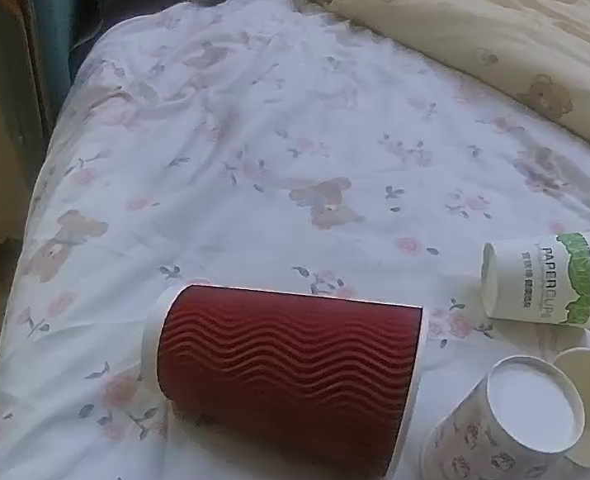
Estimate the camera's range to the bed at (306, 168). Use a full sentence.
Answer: In this image, the depth of the bed at (306, 168) is roughly 434 mm.
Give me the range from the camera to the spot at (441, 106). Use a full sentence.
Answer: The camera is separated from the spot at (441, 106) by 557 mm.
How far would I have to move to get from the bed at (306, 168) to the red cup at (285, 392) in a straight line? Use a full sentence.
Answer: Taking depth into account, the bed at (306, 168) and the red cup at (285, 392) are 256 mm apart.
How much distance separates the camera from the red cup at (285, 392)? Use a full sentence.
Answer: The distance between the lens and the red cup at (285, 392) is 211 mm.
